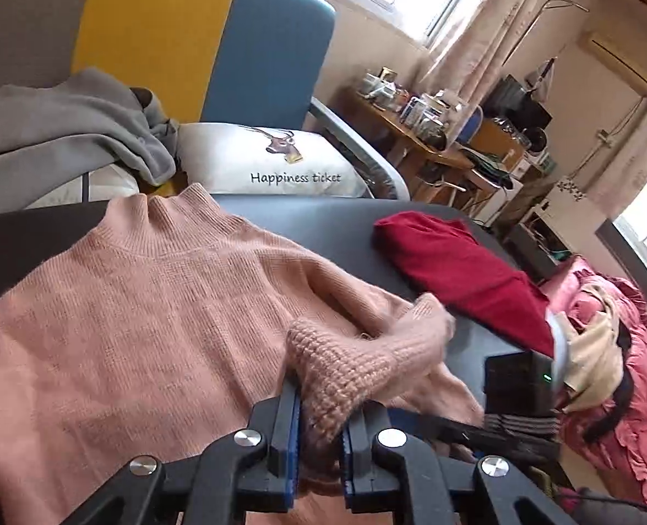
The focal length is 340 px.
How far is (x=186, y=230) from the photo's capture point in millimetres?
360

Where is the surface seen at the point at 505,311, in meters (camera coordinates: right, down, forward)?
(0.352, 0.091, 0.583)

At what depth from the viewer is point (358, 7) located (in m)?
1.121

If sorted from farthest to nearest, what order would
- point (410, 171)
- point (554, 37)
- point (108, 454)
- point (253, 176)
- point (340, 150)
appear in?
point (554, 37) → point (410, 171) → point (340, 150) → point (253, 176) → point (108, 454)

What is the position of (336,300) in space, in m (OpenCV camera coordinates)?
(0.015, 0.043, 0.388)

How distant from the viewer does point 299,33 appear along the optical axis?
84.3 centimetres

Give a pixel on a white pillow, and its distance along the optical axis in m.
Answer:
(271, 162), 0.766 m

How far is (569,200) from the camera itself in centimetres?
235.4

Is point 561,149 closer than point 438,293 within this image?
No

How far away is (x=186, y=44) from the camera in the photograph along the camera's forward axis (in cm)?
66.3

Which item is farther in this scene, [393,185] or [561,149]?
[561,149]

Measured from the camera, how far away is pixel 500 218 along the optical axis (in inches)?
102.38

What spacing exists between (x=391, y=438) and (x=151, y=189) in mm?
725

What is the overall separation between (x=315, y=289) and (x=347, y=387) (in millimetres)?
292

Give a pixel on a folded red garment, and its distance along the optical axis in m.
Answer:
[457, 272], 0.572 m

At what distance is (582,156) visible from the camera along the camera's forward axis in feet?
7.400

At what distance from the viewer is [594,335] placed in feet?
2.823

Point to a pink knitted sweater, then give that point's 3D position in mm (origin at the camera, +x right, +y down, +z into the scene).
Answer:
(106, 338), at (-177, 60, 231)

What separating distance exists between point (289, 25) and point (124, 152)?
0.610m

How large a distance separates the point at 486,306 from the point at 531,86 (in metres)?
1.720
